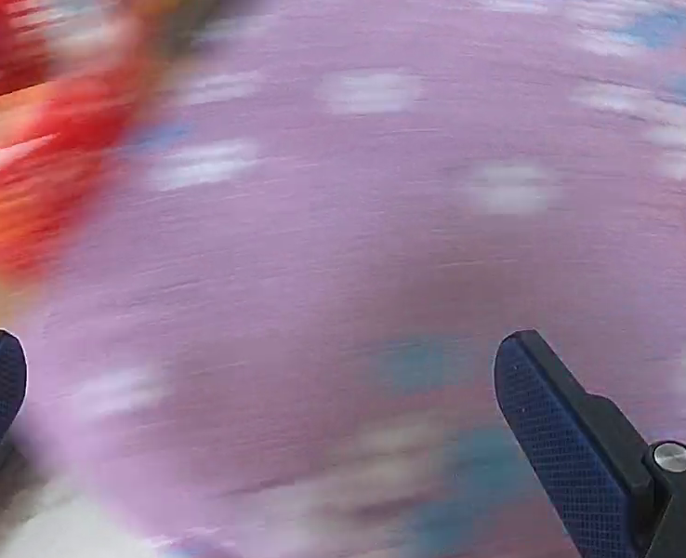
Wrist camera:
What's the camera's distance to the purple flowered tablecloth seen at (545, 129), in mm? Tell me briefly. 234mm from the camera.
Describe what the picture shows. A motion-blurred view past two dark gripper fingers shows a light purple surface with white and blue patches, and something red and orange at the upper left.
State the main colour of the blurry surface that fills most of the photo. It is light purple.
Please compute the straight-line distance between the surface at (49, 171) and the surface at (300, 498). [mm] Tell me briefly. Approximately 183mm.
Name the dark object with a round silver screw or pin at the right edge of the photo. It is one of the gripper's fingers.
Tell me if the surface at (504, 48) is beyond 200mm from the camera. yes
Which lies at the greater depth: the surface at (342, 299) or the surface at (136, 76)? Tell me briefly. Probably the surface at (136, 76).
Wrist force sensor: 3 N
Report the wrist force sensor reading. The wrist force sensor reads 3 N.
